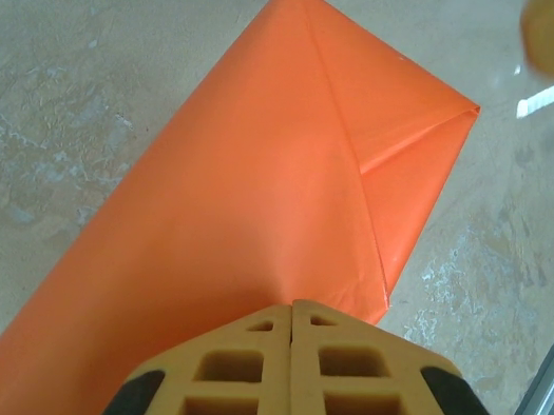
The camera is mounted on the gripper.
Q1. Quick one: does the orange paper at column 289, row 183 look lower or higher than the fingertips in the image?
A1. higher

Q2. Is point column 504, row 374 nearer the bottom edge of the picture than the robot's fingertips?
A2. yes

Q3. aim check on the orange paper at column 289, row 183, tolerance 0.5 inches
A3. no

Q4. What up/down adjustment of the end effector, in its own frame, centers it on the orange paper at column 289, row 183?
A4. up: 1.0 inches

